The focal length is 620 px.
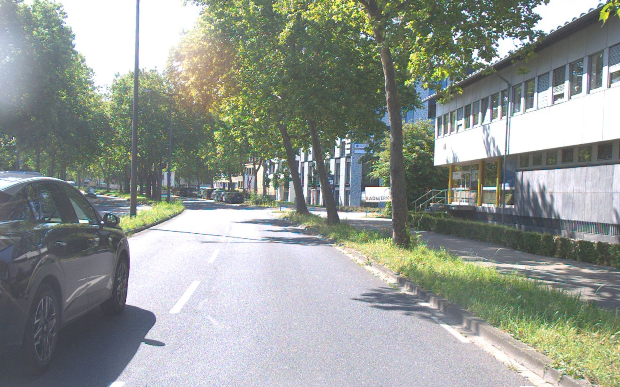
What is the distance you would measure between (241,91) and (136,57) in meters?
5.19

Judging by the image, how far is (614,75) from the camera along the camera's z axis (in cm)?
2404

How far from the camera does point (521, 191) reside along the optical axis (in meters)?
32.5

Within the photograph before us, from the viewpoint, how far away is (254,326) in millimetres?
7416

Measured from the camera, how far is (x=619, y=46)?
2343 centimetres

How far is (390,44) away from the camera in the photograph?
13.1 m

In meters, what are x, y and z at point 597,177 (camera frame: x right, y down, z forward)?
(11.60, -0.61, 25.27)

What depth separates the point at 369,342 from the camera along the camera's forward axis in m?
6.78

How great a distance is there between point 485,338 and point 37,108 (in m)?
44.5

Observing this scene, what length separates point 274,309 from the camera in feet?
28.7

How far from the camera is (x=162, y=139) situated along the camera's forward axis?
68.8 metres

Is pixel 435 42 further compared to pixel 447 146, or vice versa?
pixel 447 146

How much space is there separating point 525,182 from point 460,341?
26.8 metres

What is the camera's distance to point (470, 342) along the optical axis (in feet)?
22.7

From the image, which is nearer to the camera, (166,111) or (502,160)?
(502,160)

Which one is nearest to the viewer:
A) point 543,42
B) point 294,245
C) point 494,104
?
point 543,42

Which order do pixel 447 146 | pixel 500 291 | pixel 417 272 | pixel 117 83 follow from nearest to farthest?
pixel 500 291
pixel 417 272
pixel 447 146
pixel 117 83

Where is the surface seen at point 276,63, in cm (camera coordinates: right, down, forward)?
(-167, -620, 3109)

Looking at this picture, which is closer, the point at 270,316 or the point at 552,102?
the point at 270,316

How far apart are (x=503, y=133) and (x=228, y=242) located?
19690 mm

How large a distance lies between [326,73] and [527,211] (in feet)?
42.4

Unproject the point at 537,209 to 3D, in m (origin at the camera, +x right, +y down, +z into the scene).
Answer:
(11.13, 0.75, 30.67)

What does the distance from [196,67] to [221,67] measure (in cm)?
108
